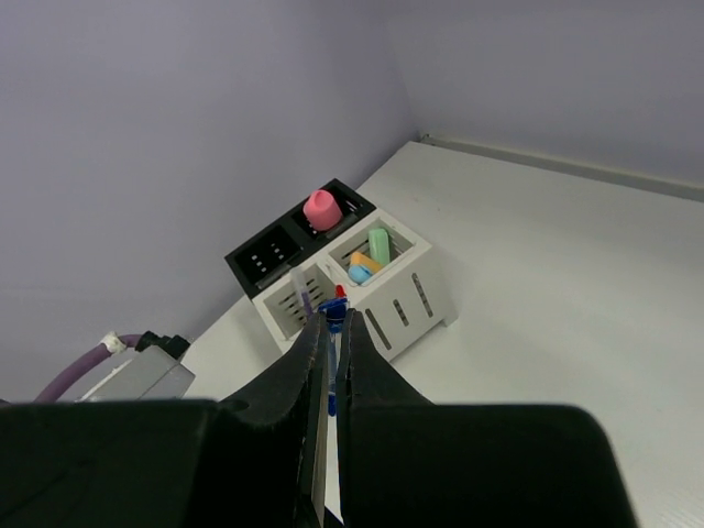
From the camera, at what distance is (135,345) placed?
0.191 meters

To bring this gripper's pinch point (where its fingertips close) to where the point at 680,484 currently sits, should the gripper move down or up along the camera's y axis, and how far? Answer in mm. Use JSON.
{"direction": "down", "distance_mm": 156}

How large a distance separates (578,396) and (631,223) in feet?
0.805

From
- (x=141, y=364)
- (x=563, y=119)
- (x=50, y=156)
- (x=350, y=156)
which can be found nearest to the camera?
(x=141, y=364)

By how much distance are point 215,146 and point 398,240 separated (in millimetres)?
317

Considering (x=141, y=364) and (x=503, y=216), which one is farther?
(x=503, y=216)

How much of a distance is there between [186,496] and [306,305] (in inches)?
18.46

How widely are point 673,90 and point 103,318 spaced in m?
0.782

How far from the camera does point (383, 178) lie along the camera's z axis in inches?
31.37

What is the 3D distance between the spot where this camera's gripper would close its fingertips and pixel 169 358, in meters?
0.084

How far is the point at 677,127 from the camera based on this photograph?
52.2cm

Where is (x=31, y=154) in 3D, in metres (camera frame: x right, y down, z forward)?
(-0.368, -0.128, 0.489)

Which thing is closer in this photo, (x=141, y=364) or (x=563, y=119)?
(x=141, y=364)

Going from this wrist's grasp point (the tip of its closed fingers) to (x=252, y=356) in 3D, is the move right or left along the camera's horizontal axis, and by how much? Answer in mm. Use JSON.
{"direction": "left", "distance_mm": 139}

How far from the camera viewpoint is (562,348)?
45.9 cm

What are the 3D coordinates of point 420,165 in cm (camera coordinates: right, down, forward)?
(11.9, -18.3, 78.1)

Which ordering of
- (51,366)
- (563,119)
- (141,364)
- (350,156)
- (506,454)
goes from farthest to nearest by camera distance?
1. (350,156)
2. (563,119)
3. (51,366)
4. (141,364)
5. (506,454)

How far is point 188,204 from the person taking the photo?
62.8cm

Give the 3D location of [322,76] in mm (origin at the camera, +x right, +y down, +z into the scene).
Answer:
(-51, -307, 697)

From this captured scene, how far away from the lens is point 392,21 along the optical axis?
0.721 meters

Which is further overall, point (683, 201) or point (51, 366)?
point (51, 366)

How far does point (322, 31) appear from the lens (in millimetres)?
669

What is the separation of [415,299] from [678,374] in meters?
0.255

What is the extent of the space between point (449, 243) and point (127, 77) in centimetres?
46.8

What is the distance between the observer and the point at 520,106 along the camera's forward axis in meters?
0.663

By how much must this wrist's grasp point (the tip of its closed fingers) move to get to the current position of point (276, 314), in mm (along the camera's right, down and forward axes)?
(-83, 34, 347)

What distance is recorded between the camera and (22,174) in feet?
1.610
